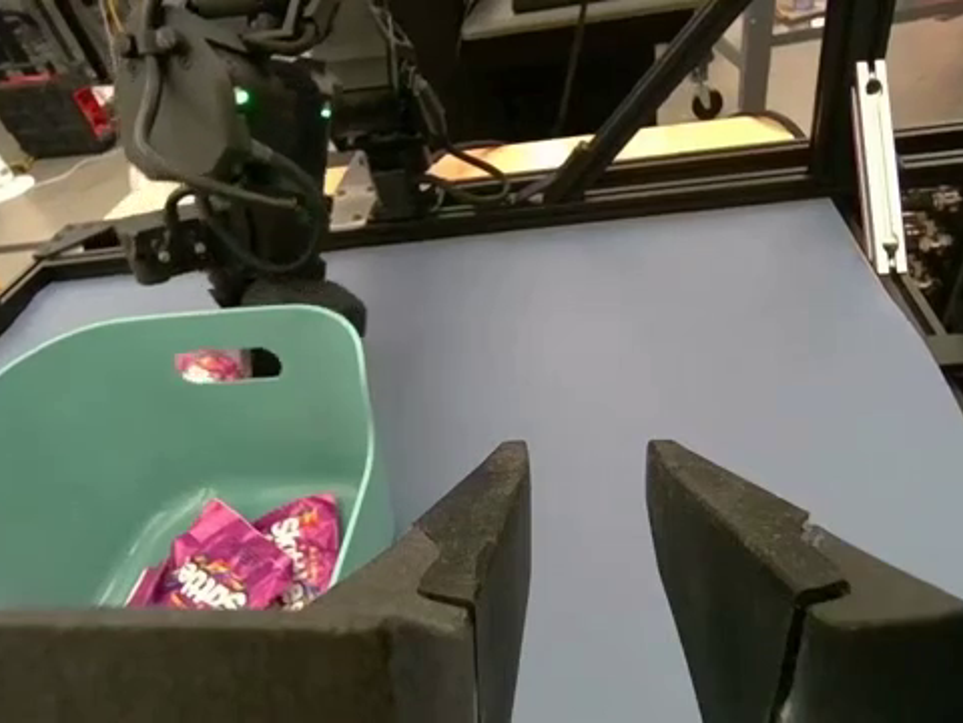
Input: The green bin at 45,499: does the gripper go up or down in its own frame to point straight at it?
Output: Down
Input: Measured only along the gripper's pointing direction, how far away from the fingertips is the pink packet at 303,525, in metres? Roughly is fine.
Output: Around 0.20 m
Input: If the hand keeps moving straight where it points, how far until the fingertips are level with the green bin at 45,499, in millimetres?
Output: Around 183 mm
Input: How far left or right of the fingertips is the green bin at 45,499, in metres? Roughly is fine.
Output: 0.25 m left
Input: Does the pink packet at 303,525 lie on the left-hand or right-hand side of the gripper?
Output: Left
